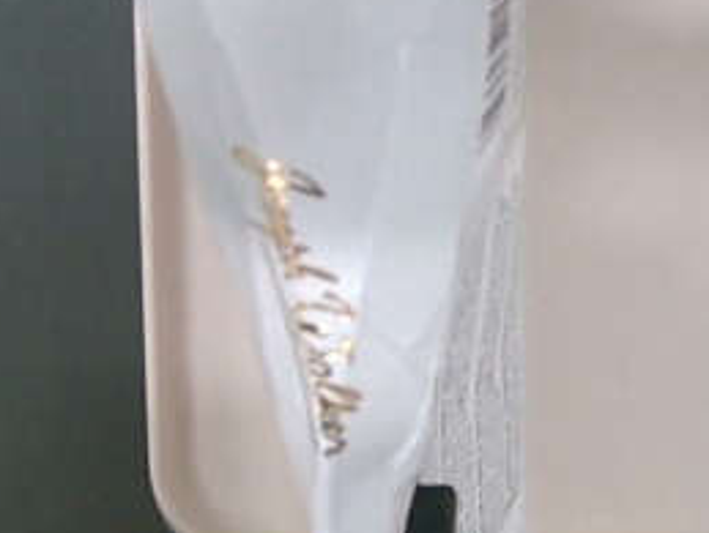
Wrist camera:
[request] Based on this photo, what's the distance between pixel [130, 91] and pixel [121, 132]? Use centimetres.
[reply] 1.1 centimeters.
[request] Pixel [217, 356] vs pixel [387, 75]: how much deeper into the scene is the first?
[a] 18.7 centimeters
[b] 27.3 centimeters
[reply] a
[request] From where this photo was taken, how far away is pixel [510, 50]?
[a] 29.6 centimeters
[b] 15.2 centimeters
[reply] b
